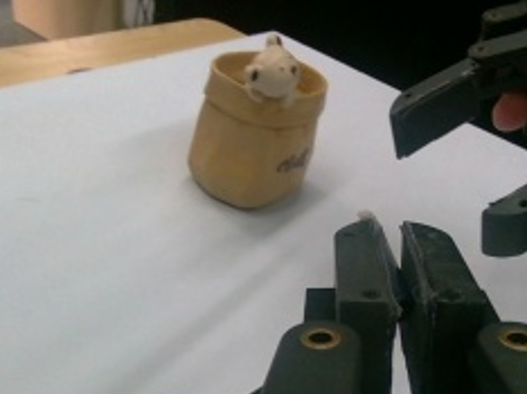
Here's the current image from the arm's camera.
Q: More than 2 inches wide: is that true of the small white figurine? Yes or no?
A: no
